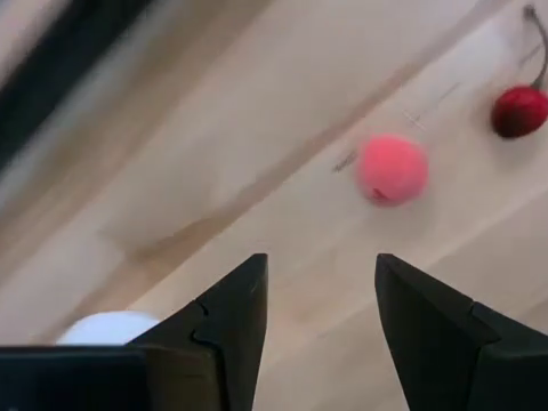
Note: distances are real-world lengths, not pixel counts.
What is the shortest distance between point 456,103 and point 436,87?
0.040 ft

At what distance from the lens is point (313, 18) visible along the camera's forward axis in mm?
158

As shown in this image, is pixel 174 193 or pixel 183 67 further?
pixel 174 193

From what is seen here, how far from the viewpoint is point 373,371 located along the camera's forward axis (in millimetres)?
228

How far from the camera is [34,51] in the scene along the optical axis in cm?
17.2

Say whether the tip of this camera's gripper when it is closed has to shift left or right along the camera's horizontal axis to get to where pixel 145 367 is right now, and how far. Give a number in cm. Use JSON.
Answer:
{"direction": "left", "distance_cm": 2.8}

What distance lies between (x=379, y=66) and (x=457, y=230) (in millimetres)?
93

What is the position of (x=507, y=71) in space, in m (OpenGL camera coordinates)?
(0.105, 0.060, -0.159)

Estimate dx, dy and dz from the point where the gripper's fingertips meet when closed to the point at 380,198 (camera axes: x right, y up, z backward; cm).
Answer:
(2.9, 2.3, -4.7)

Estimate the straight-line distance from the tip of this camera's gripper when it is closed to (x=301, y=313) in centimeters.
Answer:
11.6

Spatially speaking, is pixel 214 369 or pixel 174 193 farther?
pixel 174 193

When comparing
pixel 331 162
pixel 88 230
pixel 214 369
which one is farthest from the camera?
pixel 88 230

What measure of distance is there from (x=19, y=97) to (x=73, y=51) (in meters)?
0.037

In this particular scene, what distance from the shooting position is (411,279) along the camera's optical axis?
0.281 ft

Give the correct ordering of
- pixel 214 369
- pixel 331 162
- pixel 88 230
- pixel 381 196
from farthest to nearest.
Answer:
pixel 88 230
pixel 331 162
pixel 381 196
pixel 214 369

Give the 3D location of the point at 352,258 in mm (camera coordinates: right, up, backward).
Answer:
(43, -29, -200)

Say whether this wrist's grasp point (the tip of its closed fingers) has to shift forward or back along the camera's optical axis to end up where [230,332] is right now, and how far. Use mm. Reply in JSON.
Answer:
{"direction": "back", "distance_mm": 45}

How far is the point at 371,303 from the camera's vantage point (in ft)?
0.688

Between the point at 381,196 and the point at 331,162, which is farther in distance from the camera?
the point at 331,162

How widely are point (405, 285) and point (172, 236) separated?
5.79 inches

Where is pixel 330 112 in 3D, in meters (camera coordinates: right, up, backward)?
(0.027, 0.043, -0.172)

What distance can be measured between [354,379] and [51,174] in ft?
0.695

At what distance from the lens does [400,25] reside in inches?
6.15

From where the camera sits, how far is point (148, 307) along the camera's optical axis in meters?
0.222

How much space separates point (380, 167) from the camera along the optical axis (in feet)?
0.501

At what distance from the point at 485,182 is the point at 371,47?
87 mm

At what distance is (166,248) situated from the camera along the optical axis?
8.13 inches
